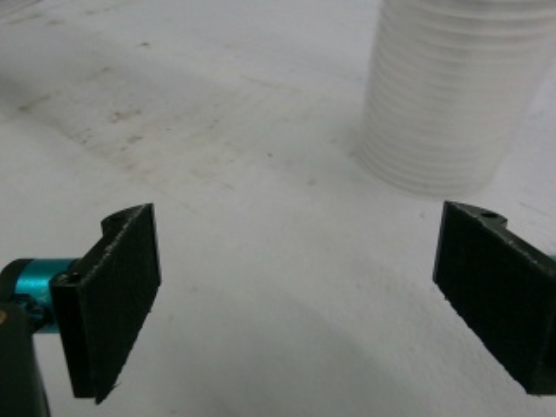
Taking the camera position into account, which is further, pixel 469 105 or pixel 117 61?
pixel 117 61

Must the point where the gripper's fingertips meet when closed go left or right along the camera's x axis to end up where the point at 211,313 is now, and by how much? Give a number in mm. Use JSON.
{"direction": "left", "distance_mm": 28}

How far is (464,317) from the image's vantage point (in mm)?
92

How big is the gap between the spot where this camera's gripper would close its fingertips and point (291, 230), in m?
0.06

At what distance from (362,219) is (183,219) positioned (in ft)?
0.27

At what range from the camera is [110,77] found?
279mm

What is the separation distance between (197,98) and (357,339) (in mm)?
189

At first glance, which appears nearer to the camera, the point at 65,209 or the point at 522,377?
the point at 522,377

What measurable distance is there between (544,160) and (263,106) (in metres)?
0.16

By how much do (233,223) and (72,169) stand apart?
0.10m

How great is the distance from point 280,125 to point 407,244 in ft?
0.35

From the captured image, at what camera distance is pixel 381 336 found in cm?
13.8

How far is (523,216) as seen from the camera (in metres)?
0.18

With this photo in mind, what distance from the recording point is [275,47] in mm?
309

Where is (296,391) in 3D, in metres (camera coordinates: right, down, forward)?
(0.006, 0.061, 0.125)

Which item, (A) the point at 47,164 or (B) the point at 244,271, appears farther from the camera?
(A) the point at 47,164

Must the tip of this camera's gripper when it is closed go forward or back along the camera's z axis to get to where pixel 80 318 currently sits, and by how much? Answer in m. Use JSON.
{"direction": "back", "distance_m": 0.050}

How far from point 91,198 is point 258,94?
129mm

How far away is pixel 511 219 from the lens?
0.582ft

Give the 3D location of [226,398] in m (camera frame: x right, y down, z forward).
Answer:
(-0.017, 0.062, 0.123)

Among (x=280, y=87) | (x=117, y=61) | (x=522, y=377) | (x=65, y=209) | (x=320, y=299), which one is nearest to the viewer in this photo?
(x=522, y=377)

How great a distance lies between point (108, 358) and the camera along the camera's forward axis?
7.1 cm

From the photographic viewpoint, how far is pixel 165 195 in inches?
7.40

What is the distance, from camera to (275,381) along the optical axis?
127 millimetres

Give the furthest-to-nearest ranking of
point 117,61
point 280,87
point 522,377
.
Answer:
point 117,61, point 280,87, point 522,377

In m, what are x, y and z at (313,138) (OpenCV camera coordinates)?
(0.020, -0.041, 0.220)

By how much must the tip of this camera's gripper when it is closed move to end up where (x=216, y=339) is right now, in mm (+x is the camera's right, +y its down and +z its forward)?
(-25, 41, 24)
